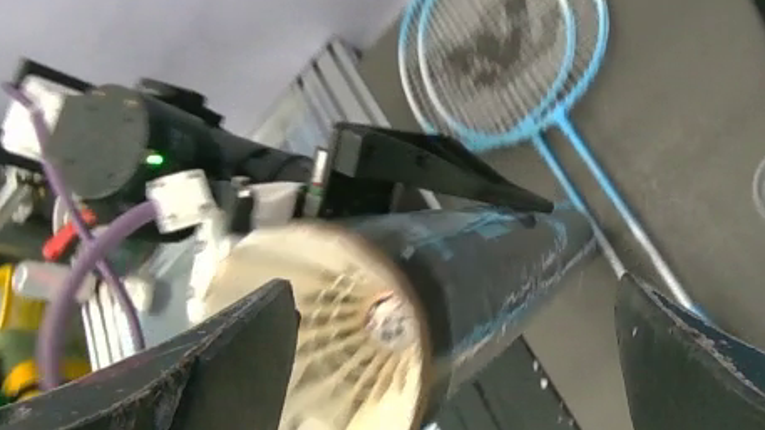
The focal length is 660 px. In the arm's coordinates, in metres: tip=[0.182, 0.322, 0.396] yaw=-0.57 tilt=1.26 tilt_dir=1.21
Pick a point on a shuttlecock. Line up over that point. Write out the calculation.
Shuttlecock: pixel (332, 372)
Spot straight below the gripper: (760, 378)
Offset right in the image: about -0.041 m
Offset up in the image: about -0.016 m
Image right, in the arm's axes = (cos(yaw), sin(yaw)) = (cos(-0.57), sin(-0.57)) = (0.842, -0.540)
Image up, in the arm's axes = (-sin(yaw), cos(yaw)) = (0.540, 0.842)
Move = offset right * image right + offset up * image up = -0.041 * (0.842, -0.540) + (-0.016) * (0.540, 0.842) = (-0.043, 0.009) m
Goal = tip + move = (0.182, 0.322) + (-0.043, 0.009) = (0.139, 0.331) m
Distance to move = sqrt((-0.043)^2 + 0.009^2) = 0.044 m
Lined up before the move (within 0.02 m)? 0.044 >= 0.02, so no
